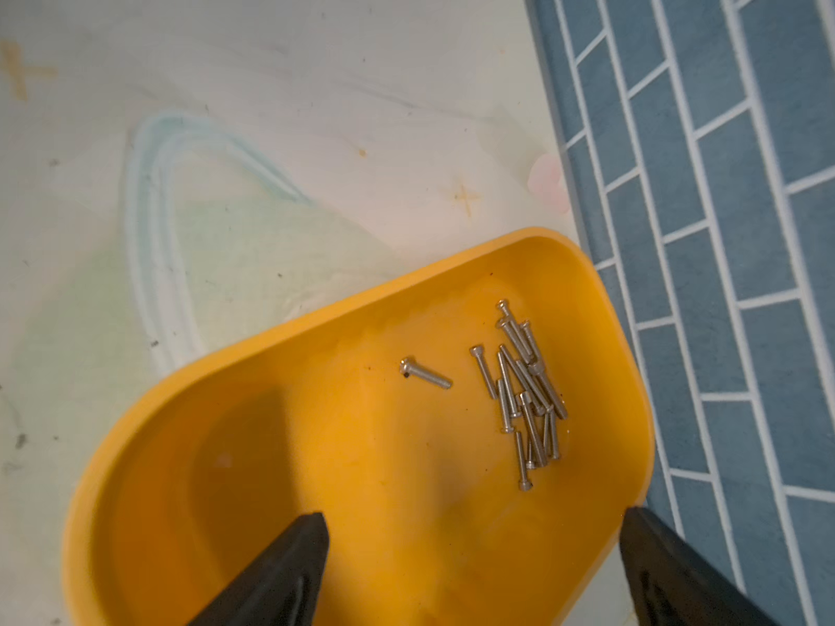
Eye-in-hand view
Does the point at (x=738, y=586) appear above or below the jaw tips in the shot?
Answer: below
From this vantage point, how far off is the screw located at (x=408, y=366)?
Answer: 21.6 centimeters
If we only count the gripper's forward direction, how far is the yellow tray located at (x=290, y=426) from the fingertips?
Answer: 7.6 centimeters
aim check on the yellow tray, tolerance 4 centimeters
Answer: no
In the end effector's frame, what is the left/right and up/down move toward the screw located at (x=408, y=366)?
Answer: left: 3.6 centimeters, down: 3.0 centimeters
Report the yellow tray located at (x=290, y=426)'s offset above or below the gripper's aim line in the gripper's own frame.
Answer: down: 3.6 centimeters
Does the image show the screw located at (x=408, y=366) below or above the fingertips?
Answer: above
